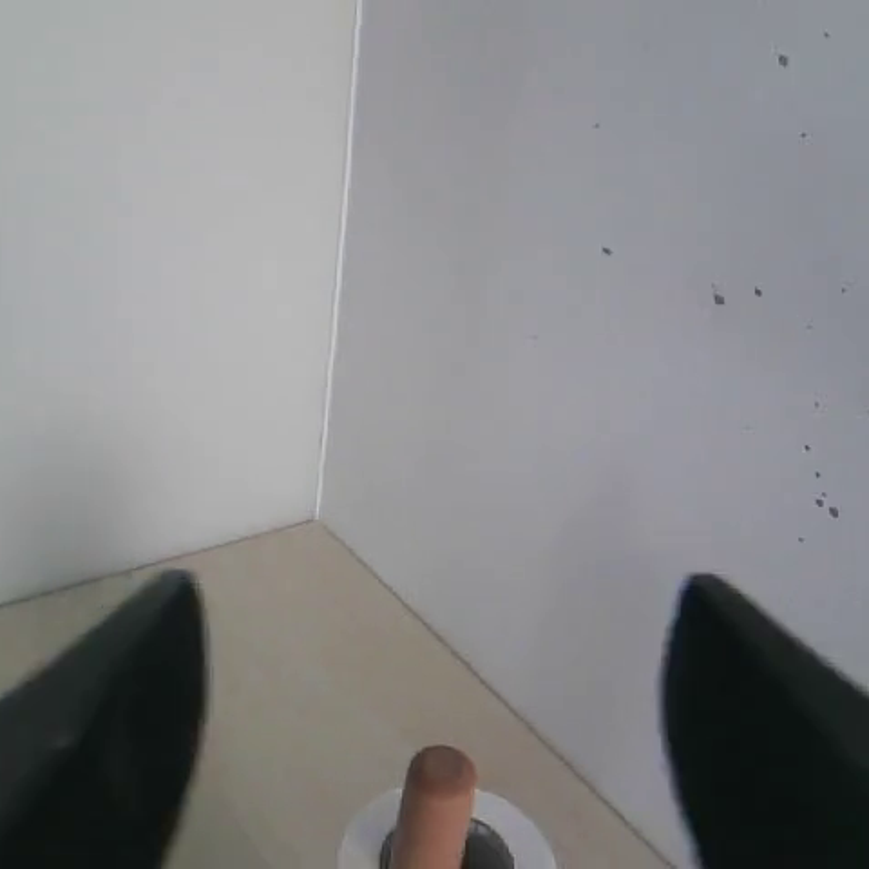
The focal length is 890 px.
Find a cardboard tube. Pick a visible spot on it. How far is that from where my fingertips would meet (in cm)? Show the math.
Where the fingertips would meet: pixel (444, 633), depth ≈ 12.0 cm
Cardboard tube: pixel (437, 804), depth ≈ 28.6 cm
Ahead = object depth − fingertip depth = 28.6 − 12.0 = 16.6 cm
Right of the fingertips ≈ -0.3 cm
Down from the fingertips ≈ 9.8 cm
Total distance = √(ahead² + right² + down²) = √(16.6² + (-0.3)² + 9.8²) = 19.3 cm
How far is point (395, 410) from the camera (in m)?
0.798
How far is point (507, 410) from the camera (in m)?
0.678
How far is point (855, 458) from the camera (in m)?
0.469
